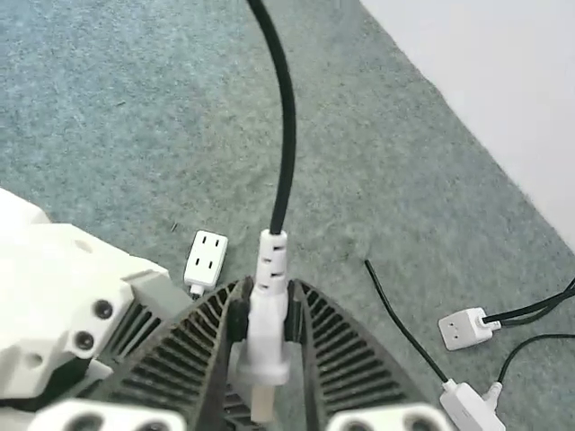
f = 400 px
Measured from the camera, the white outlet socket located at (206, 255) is 14.4 inches away.
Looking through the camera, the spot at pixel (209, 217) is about 15.9 inches away.
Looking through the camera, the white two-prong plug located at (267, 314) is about 4.6 inches away.
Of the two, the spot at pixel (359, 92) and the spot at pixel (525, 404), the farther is the spot at pixel (359, 92).
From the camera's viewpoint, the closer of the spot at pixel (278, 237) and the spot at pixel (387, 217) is the spot at pixel (278, 237).
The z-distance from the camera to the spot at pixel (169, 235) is 15.2 inches.
